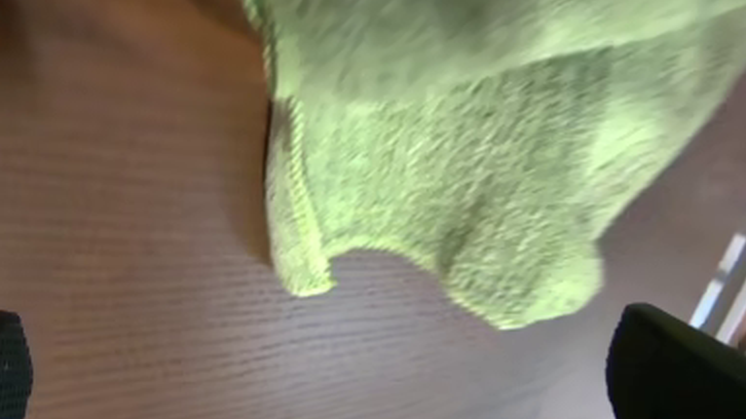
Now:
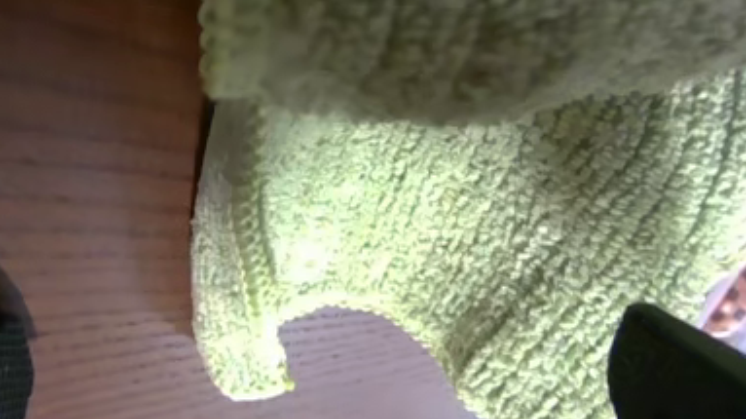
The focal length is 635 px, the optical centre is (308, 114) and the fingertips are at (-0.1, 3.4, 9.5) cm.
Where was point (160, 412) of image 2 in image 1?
[255, 318]
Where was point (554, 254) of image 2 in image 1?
[486, 185]
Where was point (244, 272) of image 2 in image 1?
[297, 206]
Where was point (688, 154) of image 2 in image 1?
[551, 112]
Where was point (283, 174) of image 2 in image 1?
[316, 151]
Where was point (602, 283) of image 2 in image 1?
[515, 197]
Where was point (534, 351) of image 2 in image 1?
[485, 251]
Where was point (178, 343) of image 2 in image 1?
[262, 270]
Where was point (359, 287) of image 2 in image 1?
[376, 232]
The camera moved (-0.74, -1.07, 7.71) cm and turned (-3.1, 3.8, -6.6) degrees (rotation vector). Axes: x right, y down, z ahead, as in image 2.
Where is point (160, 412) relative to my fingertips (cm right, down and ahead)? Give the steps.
Match in image 1: (255, 318)
Lens distortion: small
Without the rotation = (255, 318) rotated by (3.1, -3.8, 6.6) degrees = (192, 273)
Parallax in y = 273 - 412 = -139 px
Pixels from centre = 273 - 114 = 159 px
Depth = (focal length * move down - pixels from centre * move ahead) / parallax = (635 * (-1.07) - 159 * 7.71) / (-139) = (-679.45 - 1225.89) / (-139) = -1905.34 / (-139) = 13.7 cm
Right of the camera = (x - centre x) * depth / focal length = (160 - 308) * 13.7 / 635 = -3.2 cm
Down from the camera = (y - centre y) * depth / focal length = (412 - 114) * 13.7 / 635 = 6.4 cm
From the fingertips = (right, down, depth) - fingertips = (-3.2, 6.4, 13.7) - (-0.1, 3.4, 9.5) = (-3.1, 3.0, 4.2) cm
Between the fingers? no
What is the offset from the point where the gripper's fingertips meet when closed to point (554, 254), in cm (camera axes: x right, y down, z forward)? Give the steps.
Match in image 1: (486, 185)
Lens distortion: small
Without the rotation = (486, 185) rotated by (3.1, -3.8, 6.6) degrees = (433, 167)
Parallax in x = 433 - 554 = -121 px
Pixels from centre = 433 - 308 = 125 px
Depth = (focal length * move right - pixels from centre * move ahead) / parallax = (635 * (-0.74) - 125 * 7.71) / (-121) = (-469.9 - 963.75) / (-121) = -1433.65 / (-121) = 11.8 cm
Right of the camera = (x - centre x) * depth / focal length = (554 - 308) * 11.8 / 635 = 4.6 cm
Down from the camera = (y - centre y) * depth / focal length = (254 - 114) * 11.8 / 635 = 2.6 cm
From the fingertips = (right, down, depth) - fingertips = (4.6, 2.6, 11.8) - (-0.1, 3.4, 9.5) = (4.7, -0.8, 2.3) cm
Between the fingers? no
